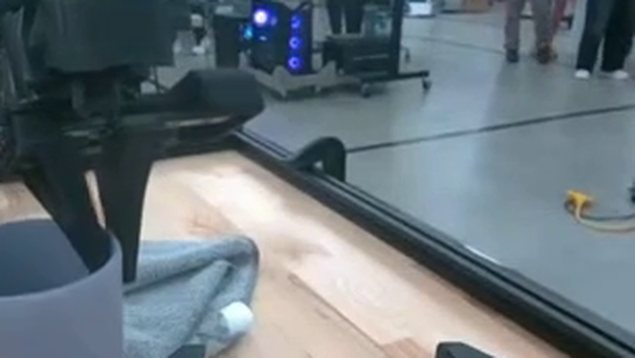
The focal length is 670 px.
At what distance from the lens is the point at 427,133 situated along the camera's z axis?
4.08 metres

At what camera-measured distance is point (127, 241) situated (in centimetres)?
33.4

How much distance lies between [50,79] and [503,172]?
10.932ft

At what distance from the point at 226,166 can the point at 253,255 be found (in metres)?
0.26

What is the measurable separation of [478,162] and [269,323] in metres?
3.31

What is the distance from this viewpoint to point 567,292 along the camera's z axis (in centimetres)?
233.6

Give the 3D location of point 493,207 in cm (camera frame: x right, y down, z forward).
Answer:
(76.9, 13.5, 305.2)

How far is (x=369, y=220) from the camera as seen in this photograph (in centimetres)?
59.4

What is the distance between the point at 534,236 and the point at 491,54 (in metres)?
3.33

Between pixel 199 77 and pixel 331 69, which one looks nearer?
pixel 199 77

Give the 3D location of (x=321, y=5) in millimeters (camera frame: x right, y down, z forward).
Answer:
(14, -1244, 5035)

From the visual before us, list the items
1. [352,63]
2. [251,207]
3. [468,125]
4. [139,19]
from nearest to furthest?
1. [139,19]
2. [251,207]
3. [468,125]
4. [352,63]

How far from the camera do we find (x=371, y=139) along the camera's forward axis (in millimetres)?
3925

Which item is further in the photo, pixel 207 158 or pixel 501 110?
pixel 501 110

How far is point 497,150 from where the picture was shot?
382.9cm

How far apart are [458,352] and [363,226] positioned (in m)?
0.50

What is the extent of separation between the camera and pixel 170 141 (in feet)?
1.13

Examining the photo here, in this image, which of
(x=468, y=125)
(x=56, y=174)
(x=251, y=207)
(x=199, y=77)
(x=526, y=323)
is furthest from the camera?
(x=468, y=125)

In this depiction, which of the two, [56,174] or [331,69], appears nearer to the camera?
[56,174]

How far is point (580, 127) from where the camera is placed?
4.28 m

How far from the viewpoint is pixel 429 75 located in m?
5.28

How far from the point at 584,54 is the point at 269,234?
481.8 cm

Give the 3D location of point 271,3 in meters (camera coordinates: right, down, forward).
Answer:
(-0.336, -1.229, 4.878)
